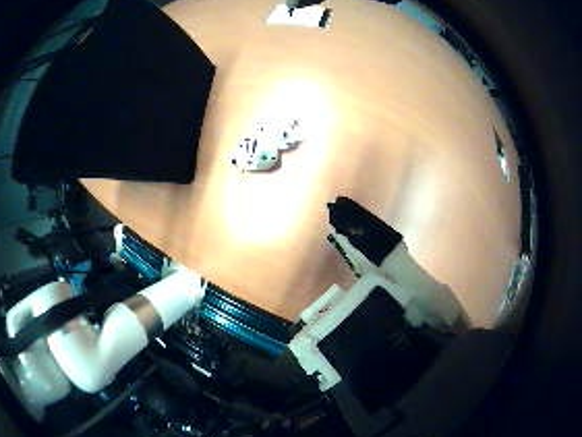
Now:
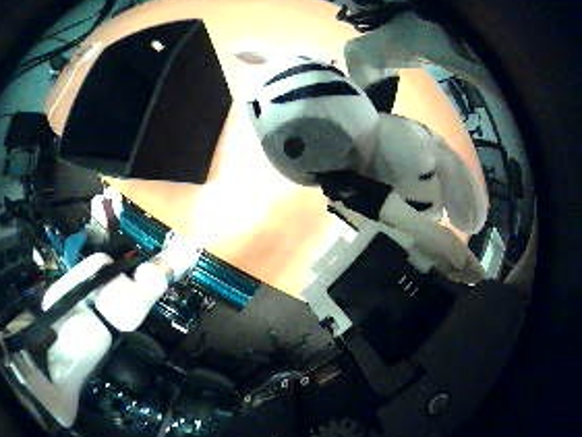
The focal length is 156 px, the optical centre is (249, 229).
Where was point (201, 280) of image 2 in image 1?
[215, 321]
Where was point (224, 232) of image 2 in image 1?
[230, 254]
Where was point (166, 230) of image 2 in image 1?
[163, 257]
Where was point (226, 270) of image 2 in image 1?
[243, 308]
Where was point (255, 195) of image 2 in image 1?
[270, 185]
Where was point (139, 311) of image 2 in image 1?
[95, 372]
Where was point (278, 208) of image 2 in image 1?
[314, 199]
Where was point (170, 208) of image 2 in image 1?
[159, 226]
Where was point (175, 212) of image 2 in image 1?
[164, 231]
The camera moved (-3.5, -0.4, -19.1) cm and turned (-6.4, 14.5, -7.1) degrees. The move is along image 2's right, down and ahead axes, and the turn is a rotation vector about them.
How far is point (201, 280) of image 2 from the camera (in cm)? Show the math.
Match in image 1: (215, 321)
Lens distortion: too large to triangulate
Estimated depth: about 54.7 cm
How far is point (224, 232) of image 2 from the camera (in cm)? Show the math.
Match in image 1: (230, 254)
Lens distortion: small
Without the rotation = (230, 254) rotated by (6.4, -14.5, 7.1) degrees = (186, 232)
Disparity in x = 186 - 224 = -38 px
Pixels from centre = 186 - 249 = -63 px
Depth = (focal length * move right - pixels from centre * move ahead) / disparity = (156 * (-3.5) - (-63) * (-19.1)) / (-38) = (-546 - 1203.3) / (-38) = -1749.3 / (-38) = 46.0 cm
